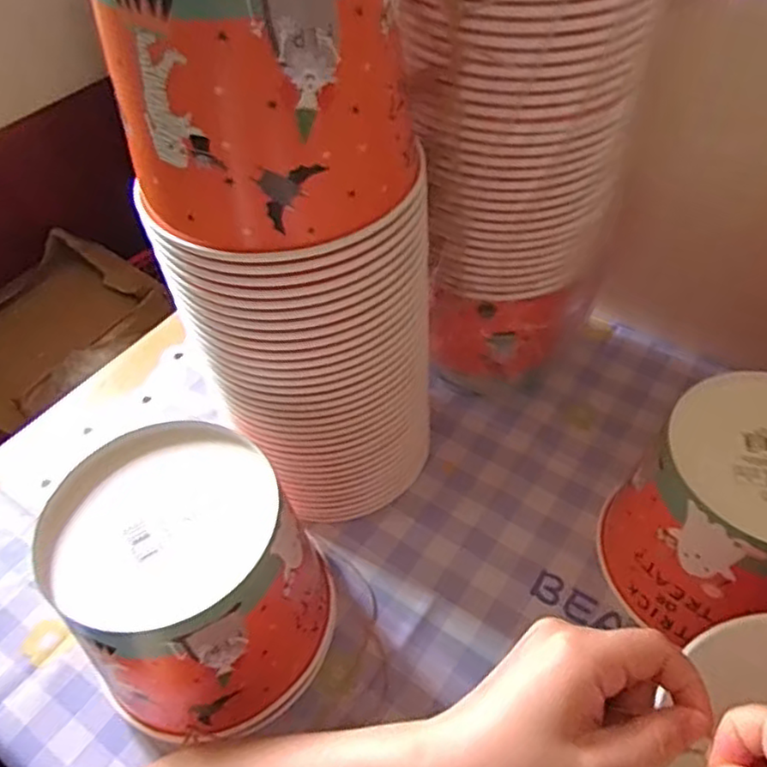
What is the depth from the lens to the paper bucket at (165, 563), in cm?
41.3
